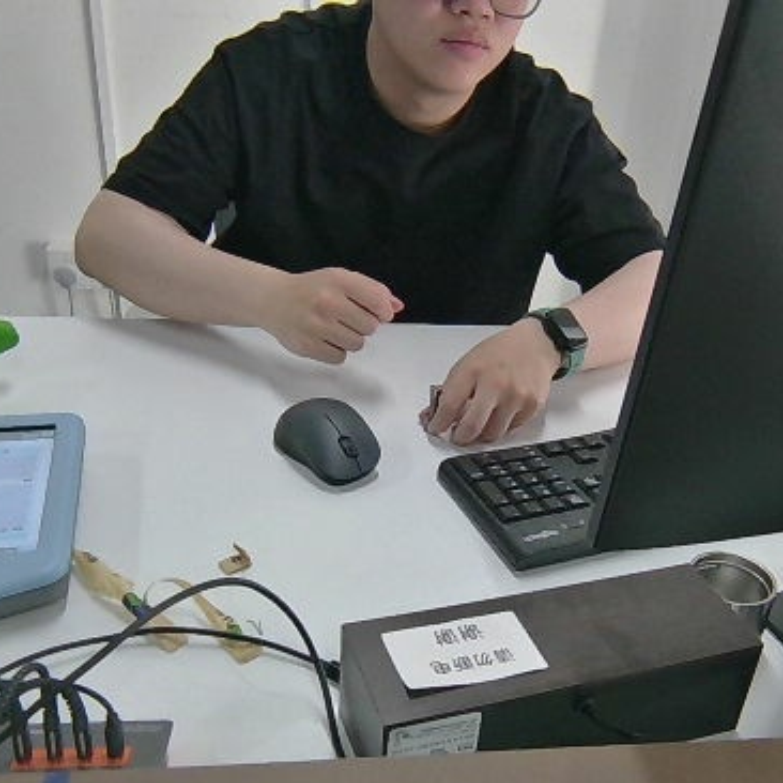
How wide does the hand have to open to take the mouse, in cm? 9.0
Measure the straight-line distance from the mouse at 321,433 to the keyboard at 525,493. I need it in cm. 17.0
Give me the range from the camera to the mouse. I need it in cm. 79.3
